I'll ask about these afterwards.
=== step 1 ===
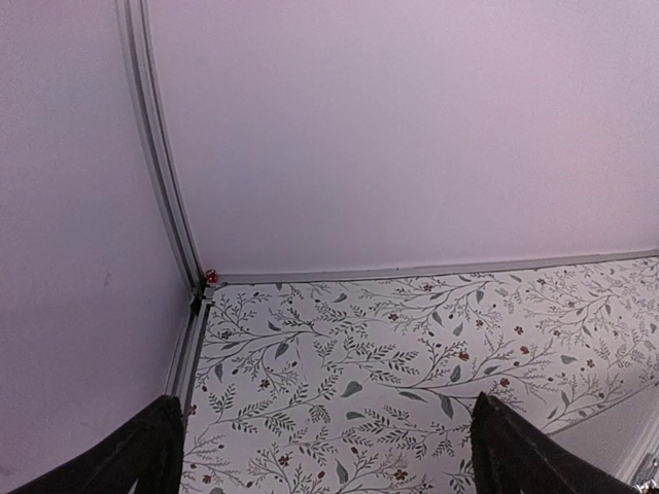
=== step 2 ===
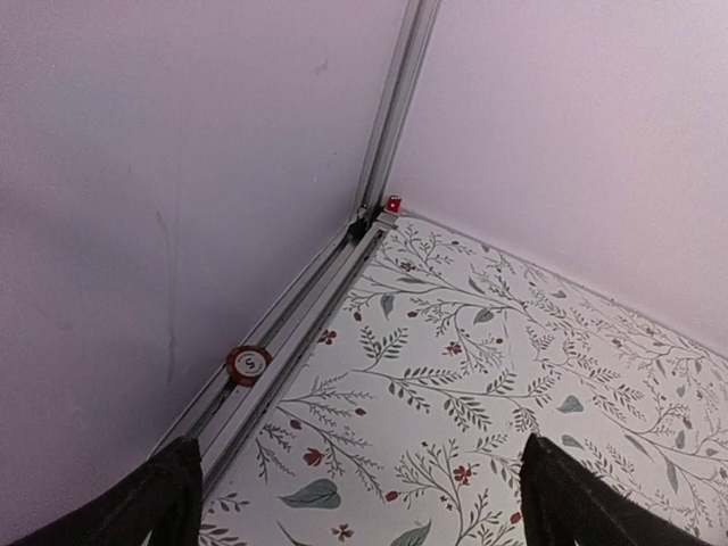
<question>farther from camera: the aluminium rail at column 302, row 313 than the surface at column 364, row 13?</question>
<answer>Yes.</answer>
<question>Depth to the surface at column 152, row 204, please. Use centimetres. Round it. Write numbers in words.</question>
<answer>Sixteen centimetres.</answer>
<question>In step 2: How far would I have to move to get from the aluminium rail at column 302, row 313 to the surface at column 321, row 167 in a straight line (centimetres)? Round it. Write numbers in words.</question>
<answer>Thirteen centimetres.</answer>
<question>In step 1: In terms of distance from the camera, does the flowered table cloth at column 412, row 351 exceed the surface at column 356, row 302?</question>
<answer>No.</answer>
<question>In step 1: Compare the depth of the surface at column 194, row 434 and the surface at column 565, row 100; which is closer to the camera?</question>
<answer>The surface at column 194, row 434.</answer>
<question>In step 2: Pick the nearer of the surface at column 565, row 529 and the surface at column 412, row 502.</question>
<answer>The surface at column 565, row 529.</answer>
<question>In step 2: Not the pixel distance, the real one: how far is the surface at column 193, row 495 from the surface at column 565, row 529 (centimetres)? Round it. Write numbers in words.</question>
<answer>Ten centimetres.</answer>
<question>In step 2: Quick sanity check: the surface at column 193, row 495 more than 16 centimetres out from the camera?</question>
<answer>No.</answer>
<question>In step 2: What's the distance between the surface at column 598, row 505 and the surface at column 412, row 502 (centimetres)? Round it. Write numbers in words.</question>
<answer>Seventeen centimetres.</answer>
